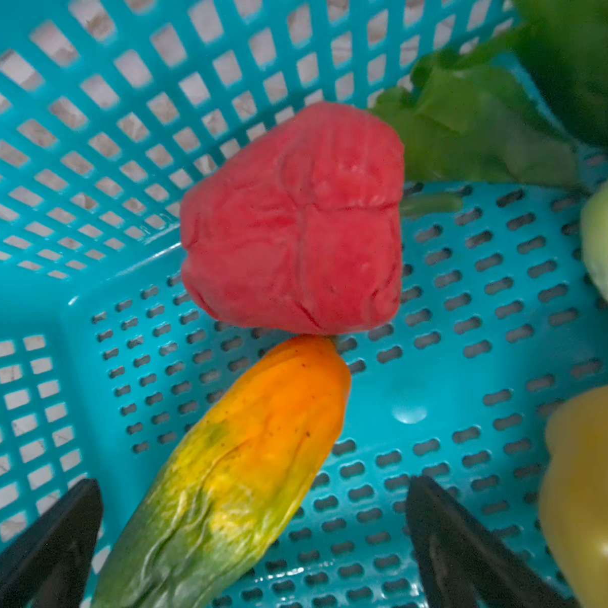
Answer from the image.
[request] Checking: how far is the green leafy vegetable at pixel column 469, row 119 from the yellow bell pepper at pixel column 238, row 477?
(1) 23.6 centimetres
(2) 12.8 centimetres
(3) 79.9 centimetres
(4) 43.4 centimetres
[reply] (2)
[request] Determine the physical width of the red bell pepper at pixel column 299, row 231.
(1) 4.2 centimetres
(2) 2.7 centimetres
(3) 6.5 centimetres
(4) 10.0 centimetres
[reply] (3)
